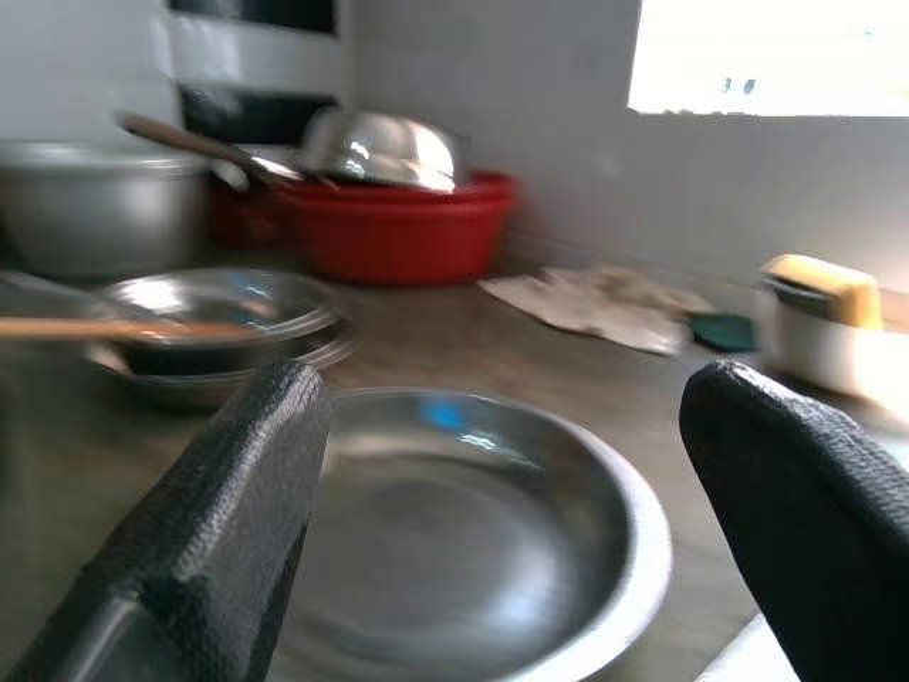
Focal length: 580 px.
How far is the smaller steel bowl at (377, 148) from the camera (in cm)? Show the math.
Actual size ~ 17.8 cm
Opposite edges: (304, 138), (465, 160)
Size in pixels = sqrt((465 - 304)**2 + (160 - 138)**2) = 162 px
Depth = focal length * actual size / size in pixels = 580 * 17.8 / 162 = 63.7 cm
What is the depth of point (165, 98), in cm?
86.9
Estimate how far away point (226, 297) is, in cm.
41.7
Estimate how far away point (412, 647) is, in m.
0.191
